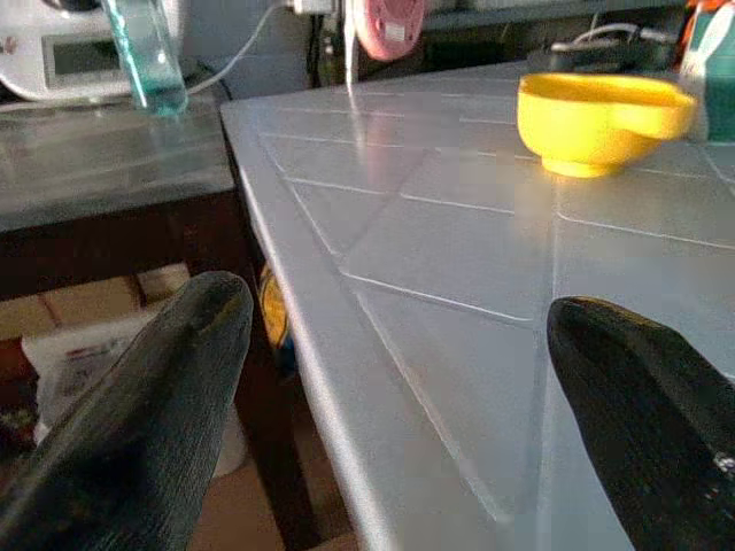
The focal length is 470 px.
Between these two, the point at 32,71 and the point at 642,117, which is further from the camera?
the point at 32,71

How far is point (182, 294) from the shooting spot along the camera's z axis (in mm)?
87

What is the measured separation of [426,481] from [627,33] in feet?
2.614

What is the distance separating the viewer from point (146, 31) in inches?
20.85

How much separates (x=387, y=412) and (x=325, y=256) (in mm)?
114

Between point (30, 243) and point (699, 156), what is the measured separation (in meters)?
0.530

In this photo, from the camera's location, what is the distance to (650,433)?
6.8 cm

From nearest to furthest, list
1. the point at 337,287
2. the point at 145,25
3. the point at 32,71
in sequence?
1. the point at 337,287
2. the point at 145,25
3. the point at 32,71

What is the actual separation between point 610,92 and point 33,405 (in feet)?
3.696

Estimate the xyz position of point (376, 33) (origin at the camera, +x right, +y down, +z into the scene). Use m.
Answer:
(0.006, -0.314, 0.602)

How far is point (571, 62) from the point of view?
59.4 cm

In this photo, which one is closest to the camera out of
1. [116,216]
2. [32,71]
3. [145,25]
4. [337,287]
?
[337,287]

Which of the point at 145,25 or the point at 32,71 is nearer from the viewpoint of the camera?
the point at 145,25

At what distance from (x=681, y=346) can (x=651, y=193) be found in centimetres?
26.8

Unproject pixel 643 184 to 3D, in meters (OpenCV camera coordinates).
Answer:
(0.182, -0.061, 0.310)

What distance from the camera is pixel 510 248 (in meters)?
0.250

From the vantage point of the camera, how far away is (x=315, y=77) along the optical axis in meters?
0.887

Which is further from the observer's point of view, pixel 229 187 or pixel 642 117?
pixel 229 187

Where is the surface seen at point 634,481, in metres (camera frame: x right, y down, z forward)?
(0.041, 0.032, 0.072)

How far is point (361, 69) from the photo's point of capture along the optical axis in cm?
68.5

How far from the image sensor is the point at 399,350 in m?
0.185

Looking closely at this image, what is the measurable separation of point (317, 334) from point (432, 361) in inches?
1.97

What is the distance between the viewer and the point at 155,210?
1.300ft
